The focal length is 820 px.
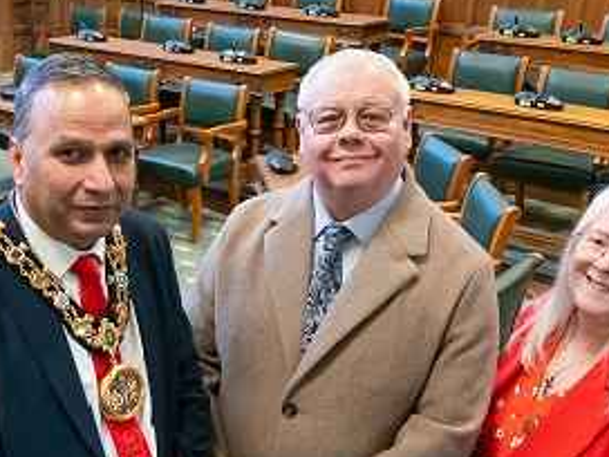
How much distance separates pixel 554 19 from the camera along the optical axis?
854cm

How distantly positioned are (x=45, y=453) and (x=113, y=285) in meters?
0.31

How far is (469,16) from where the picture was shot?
9304 mm

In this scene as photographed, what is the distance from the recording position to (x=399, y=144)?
1550 mm

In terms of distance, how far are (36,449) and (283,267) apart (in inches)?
22.6

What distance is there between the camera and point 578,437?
5.25 feet

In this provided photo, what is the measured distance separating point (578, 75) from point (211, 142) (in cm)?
243

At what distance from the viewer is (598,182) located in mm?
5703

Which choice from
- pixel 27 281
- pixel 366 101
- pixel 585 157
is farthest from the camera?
pixel 585 157

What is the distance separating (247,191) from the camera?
642cm

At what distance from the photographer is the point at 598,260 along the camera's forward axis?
159 cm

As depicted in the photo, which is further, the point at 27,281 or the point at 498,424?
the point at 498,424

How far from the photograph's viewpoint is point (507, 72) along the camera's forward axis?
6442mm

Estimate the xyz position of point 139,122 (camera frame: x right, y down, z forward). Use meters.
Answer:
(-1.20, -0.76, 5.86)

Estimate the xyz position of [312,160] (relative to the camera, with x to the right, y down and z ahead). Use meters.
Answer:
(0.00, -0.12, 1.54)

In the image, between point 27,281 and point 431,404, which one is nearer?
point 27,281

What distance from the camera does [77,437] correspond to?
4.29 feet

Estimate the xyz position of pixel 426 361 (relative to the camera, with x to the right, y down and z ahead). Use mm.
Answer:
(197, 240, 1560)

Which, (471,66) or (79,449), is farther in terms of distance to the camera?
(471,66)

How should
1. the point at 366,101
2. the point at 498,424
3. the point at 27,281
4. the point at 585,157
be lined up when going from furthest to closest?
the point at 585,157
the point at 498,424
the point at 366,101
the point at 27,281

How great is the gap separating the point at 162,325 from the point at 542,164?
15.3 feet

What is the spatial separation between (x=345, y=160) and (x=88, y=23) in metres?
7.61

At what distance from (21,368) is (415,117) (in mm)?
4929
